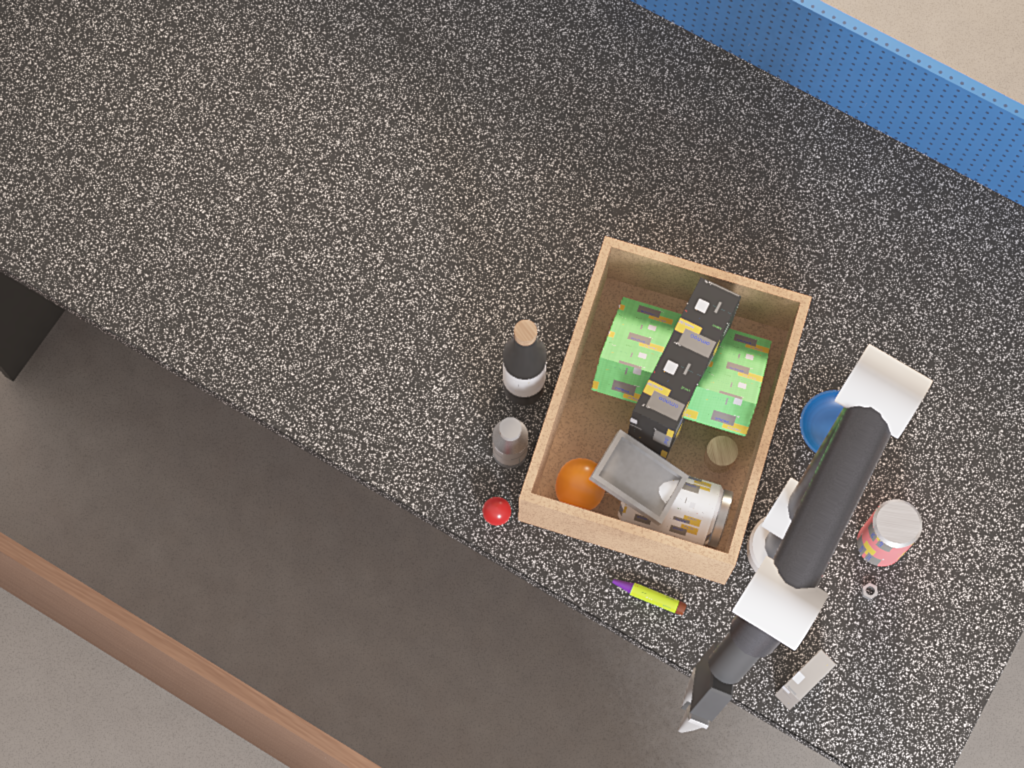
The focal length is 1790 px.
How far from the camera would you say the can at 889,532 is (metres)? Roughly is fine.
Close to 2.4 m.

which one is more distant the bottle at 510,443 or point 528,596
Point 528,596 is the more distant one.

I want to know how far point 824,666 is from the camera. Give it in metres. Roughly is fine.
Maybe 2.4 m.

